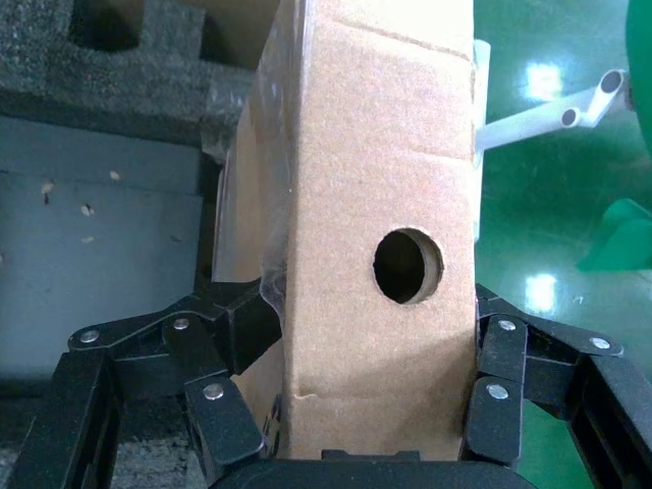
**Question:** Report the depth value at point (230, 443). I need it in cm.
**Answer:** 7.5cm

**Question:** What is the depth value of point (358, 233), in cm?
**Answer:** 10.8cm

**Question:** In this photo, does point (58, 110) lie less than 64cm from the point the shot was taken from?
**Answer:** yes

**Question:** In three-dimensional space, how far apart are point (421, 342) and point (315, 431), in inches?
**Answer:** 1.3in

